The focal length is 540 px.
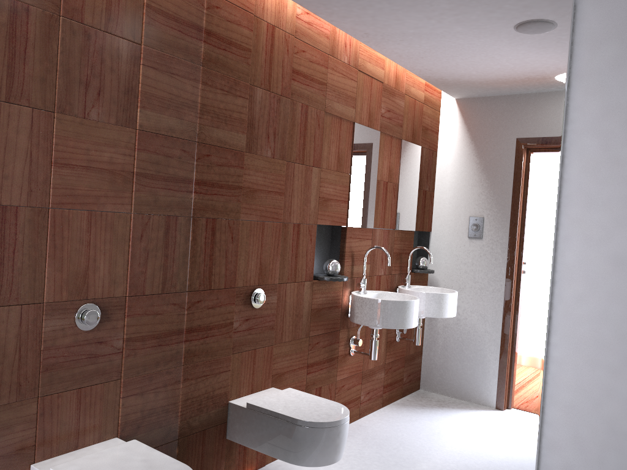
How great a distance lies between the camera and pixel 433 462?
64.8 inches

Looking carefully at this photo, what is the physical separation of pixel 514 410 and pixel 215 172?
1406 mm

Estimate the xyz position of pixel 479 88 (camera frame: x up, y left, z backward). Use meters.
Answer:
(0.43, -0.48, -1.59)

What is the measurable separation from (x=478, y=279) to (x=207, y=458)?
136 centimetres

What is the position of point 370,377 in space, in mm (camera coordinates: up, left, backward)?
(-467, -186, -1780)

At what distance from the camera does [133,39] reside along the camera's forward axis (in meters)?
2.02

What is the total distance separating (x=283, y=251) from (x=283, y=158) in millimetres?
342

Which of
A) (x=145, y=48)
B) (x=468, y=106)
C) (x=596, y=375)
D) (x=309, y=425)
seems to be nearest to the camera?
(x=596, y=375)

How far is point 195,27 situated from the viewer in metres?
2.24

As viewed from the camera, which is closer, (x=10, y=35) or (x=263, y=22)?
(x=10, y=35)

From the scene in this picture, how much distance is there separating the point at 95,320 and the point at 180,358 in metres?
0.48

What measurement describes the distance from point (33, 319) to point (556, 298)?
162 cm

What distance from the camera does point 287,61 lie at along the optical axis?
2.01 meters

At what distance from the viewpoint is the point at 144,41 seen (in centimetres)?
205

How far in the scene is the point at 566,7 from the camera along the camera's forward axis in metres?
1.45

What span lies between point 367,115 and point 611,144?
74cm

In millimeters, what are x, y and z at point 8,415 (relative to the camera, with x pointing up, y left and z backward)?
(-582, 982, -1746)

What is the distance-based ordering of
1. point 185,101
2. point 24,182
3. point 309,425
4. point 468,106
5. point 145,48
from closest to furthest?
point 468,106 → point 24,182 → point 309,425 → point 145,48 → point 185,101

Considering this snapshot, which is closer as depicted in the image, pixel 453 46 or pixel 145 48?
pixel 453 46

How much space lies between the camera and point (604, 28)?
4.66 ft

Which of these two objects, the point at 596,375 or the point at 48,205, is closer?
the point at 596,375

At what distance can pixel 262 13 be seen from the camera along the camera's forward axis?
2.09 metres

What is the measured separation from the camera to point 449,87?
164cm
